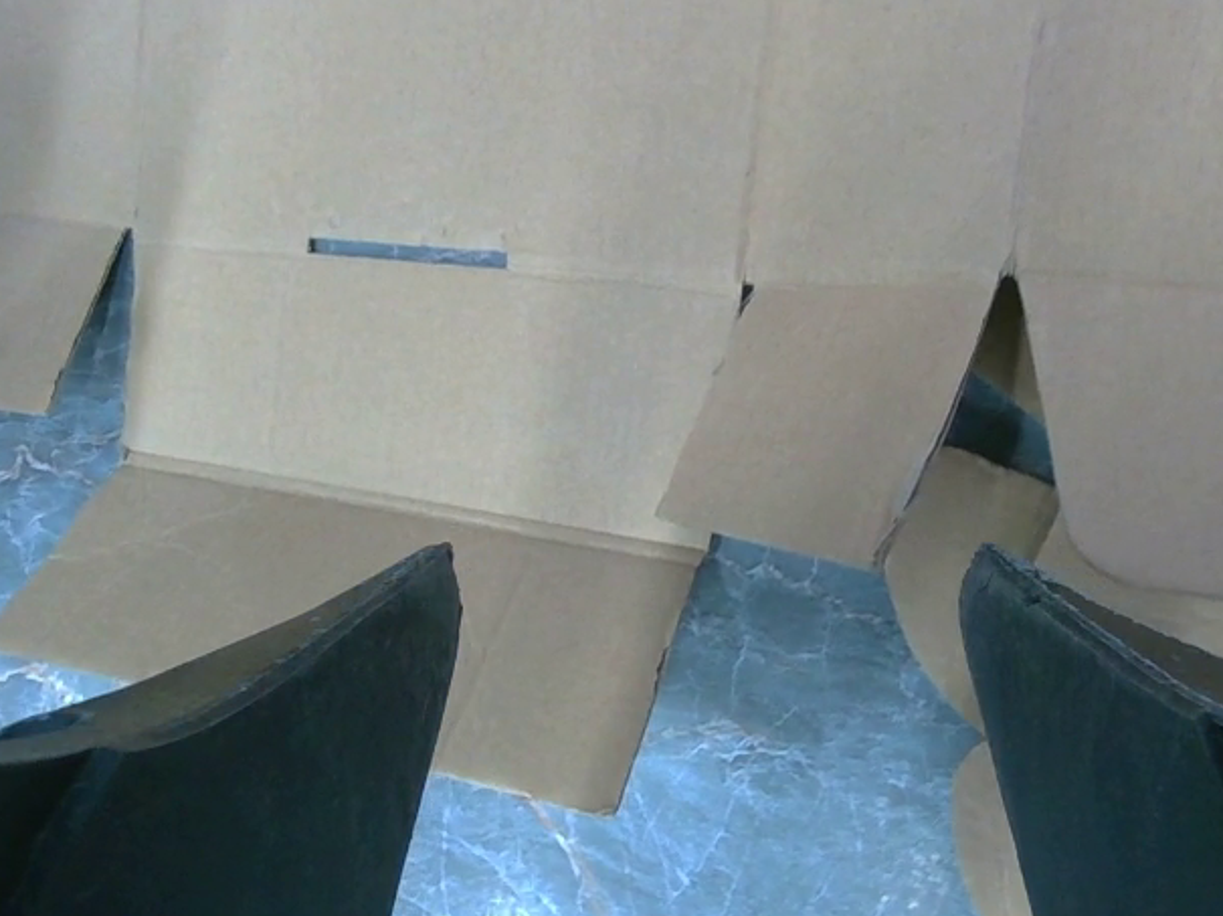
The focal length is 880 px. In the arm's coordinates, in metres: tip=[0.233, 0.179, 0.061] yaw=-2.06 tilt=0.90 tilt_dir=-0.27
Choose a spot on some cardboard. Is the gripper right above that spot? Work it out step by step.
Cardboard: pixel (39, 31)
Spot straight below the gripper: (736, 549)
Error right in the image ~ -0.218 m
Error up in the image ~ 0.142 m
Image right, in the arm's axes = (cos(yaw), sin(yaw)) = (cos(-2.06), sin(-2.06)) = (-0.470, -0.883)
Image up, in the arm's axes = (-sin(yaw), cos(yaw)) = (0.883, -0.470)
Move = error right * image right + error up * image up = -0.218 * (-0.470, -0.883) + 0.142 * (0.883, -0.470) = (0.228, 0.126) m
New position = tip + move = (0.233, 0.179) + (0.228, 0.126) = (0.461, 0.305) m
Distance to move = sqrt(0.228**2 + 0.126**2) = 0.260 m
Lined up (within 0.02 m)? 0.260 >= 0.02, so no
